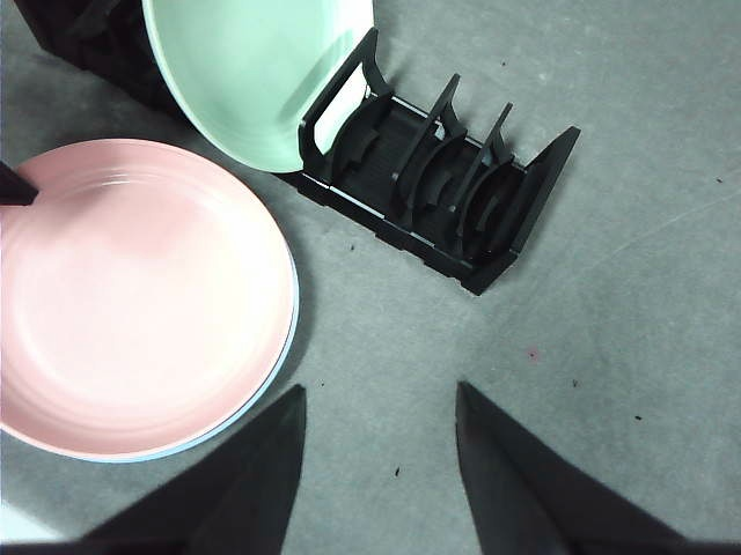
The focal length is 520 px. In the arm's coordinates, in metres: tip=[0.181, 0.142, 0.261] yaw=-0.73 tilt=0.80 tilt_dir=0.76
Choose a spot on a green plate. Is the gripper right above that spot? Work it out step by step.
Green plate: pixel (256, 69)
Where the gripper would land: (345, 472)
Gap right in the picture ≈ -0.075 m
Gap up in the picture ≈ 0.263 m
Picture right, in the arm's axes = (cos(yaw), sin(yaw)) = (cos(-0.73), sin(-0.73)) = (0.745, -0.667)
Picture up, in the arm's axes = (-sin(yaw), cos(yaw)) = (0.667, 0.745)
Move = gap right · picture right + gap up · picture up = -0.075 · (0.745, -0.667) + 0.263 · (0.667, 0.745) = (0.120, 0.246) m
Target = tip + move = (0.181, 0.142) + (0.120, 0.246) = (0.301, 0.388) m
Distance to move = √(0.120² + 0.246²) = 0.274 m
Lined up (within 0.02 m)? 0.274 ≥ 0.02, so no
